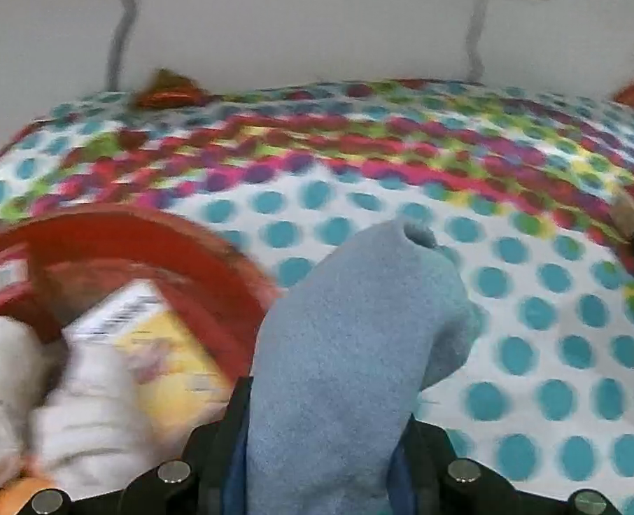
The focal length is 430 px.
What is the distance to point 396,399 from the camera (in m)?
0.091

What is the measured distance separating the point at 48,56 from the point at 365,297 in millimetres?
463

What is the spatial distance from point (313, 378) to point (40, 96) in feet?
1.599

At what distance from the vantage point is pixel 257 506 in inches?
3.41

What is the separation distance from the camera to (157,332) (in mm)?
192

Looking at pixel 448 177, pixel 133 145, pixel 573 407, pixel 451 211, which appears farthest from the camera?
pixel 133 145

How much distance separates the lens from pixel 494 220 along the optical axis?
11.14 inches

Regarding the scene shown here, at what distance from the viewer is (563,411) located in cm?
18.7

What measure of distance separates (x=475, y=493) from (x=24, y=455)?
0.195 meters

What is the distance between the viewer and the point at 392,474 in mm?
85

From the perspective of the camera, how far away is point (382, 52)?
1.325 ft

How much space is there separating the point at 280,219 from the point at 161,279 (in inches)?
3.47

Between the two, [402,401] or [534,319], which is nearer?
[402,401]

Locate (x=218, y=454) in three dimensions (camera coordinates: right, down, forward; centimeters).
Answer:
(-2.0, 4.0, 8.0)

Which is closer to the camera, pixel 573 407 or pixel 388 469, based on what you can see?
pixel 388 469

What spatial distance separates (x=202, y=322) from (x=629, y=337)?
0.847 feet

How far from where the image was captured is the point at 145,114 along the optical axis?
0.399 m

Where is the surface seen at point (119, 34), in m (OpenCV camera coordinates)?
(-0.200, -0.229, 0.364)

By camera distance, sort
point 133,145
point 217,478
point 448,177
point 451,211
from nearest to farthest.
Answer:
1. point 217,478
2. point 451,211
3. point 448,177
4. point 133,145

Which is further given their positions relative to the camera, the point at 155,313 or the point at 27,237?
the point at 27,237

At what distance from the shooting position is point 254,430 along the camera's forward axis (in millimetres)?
92

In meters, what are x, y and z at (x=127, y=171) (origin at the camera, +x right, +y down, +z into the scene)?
(-0.160, -0.074, 0.337)

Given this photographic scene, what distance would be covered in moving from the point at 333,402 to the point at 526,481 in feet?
0.460
